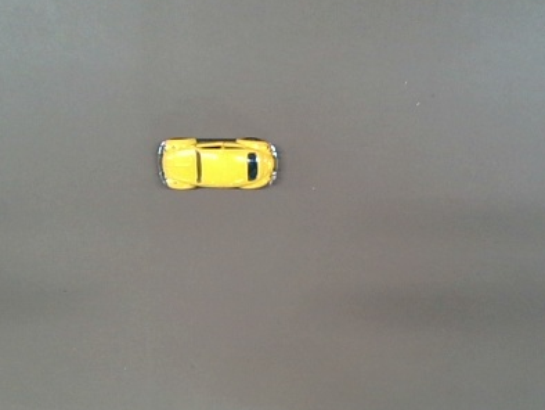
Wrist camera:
[INFO] the car width: 1.7in.
[INFO] sensor-to-car distance: 19.2in.
[INFO] the car max extent: 4.4in.
